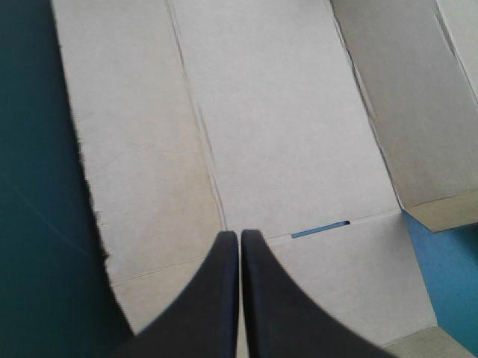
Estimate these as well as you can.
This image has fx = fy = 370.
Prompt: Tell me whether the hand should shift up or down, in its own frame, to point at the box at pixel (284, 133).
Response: down

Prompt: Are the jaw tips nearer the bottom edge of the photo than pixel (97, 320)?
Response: no

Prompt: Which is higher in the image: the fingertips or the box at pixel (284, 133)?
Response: the box at pixel (284, 133)

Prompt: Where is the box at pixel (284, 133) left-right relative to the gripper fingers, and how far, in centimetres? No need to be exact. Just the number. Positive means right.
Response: 4

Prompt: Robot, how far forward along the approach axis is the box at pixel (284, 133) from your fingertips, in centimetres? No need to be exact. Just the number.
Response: 22

